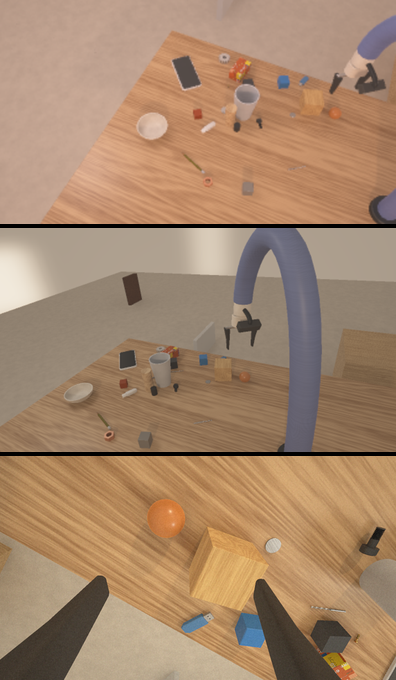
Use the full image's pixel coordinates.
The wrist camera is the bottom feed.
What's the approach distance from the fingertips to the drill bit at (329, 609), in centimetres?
15.2 centimetres

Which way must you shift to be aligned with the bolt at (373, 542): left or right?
right

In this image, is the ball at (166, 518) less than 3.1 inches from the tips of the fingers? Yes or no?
no

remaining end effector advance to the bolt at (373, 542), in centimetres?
14.6 centimetres

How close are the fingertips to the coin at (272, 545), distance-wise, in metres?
0.185 metres

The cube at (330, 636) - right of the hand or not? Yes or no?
yes

